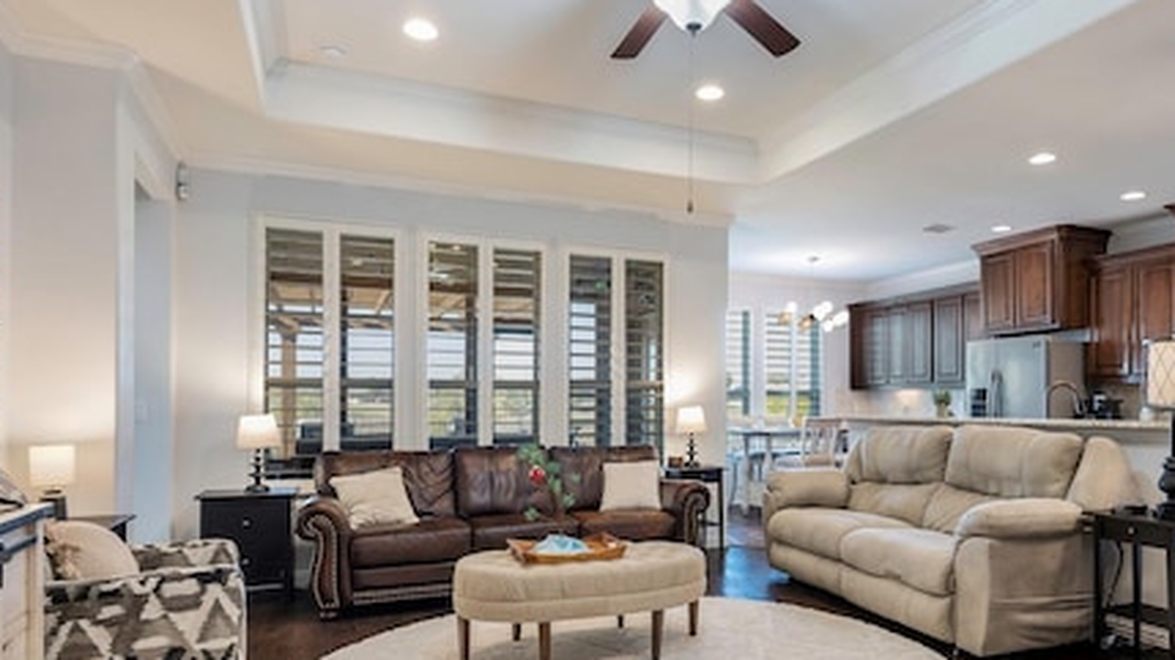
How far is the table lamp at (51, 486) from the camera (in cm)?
345.9
